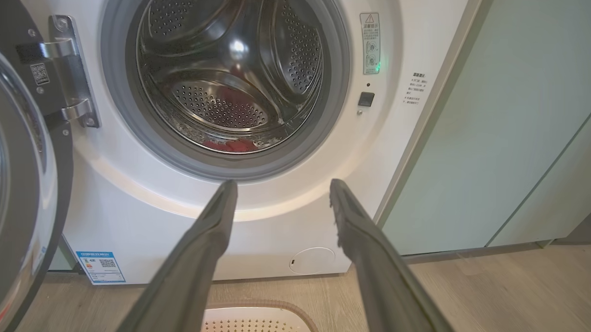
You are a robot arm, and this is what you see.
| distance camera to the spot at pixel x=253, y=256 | 52.8 cm |
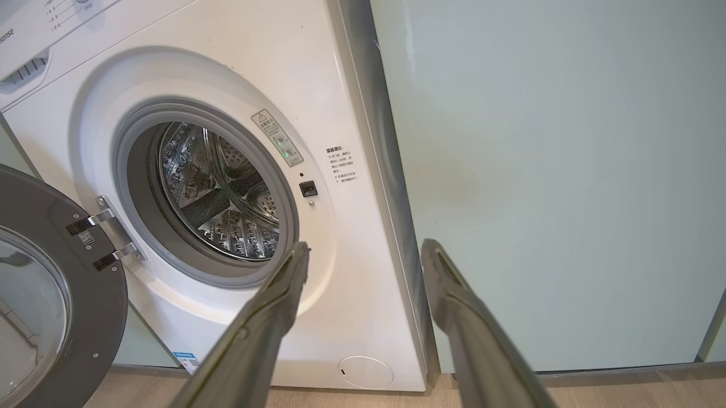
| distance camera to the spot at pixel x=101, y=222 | 48.0 cm |
